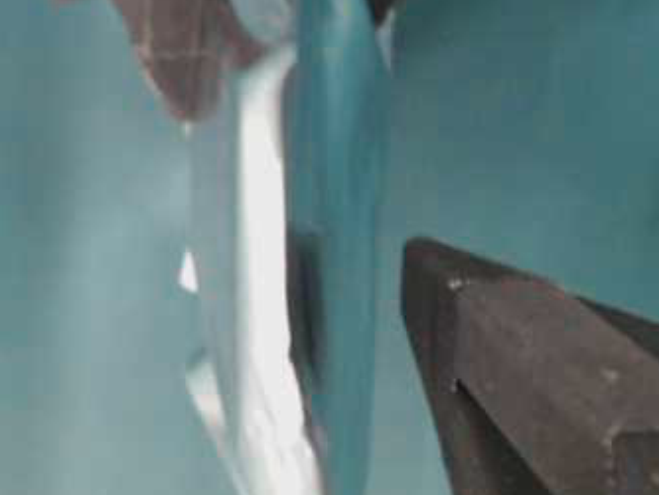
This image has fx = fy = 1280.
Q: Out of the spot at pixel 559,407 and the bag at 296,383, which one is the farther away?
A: The bag at 296,383 is the more distant one.
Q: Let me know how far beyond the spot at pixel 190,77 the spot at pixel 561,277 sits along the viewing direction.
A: 12 cm behind.
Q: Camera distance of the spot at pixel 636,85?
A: Roughly 31 cm from the viewpoint.
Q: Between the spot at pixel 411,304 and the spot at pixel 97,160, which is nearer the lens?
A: The spot at pixel 411,304 sits closer.
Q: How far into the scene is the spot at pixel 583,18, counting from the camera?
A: It's about 31 cm away.
